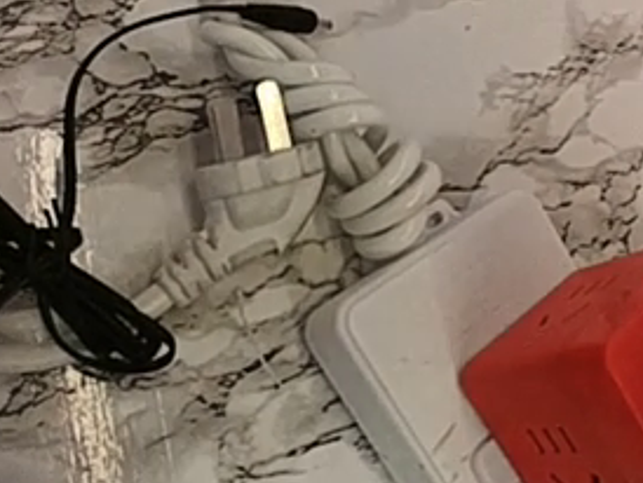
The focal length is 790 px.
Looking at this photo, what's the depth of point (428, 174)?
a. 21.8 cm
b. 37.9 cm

a. 21.8 cm

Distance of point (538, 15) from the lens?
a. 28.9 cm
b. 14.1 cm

a. 28.9 cm

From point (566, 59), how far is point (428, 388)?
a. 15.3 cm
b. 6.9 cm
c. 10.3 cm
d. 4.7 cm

a. 15.3 cm

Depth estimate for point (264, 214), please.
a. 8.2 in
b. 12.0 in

a. 8.2 in

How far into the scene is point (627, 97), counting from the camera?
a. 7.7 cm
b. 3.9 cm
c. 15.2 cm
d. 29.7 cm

d. 29.7 cm

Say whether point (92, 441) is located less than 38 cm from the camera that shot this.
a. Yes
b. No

a. Yes

